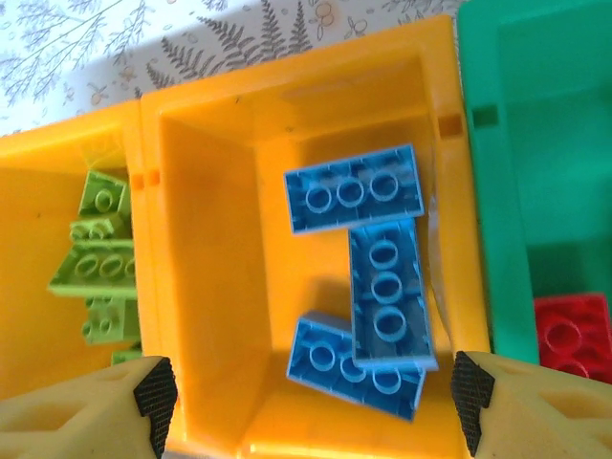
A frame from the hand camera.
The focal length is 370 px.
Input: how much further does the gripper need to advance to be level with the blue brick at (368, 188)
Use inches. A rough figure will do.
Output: 4 inches
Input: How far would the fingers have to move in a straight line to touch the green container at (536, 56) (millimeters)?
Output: 125 millimeters
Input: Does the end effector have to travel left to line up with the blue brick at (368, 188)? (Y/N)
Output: N
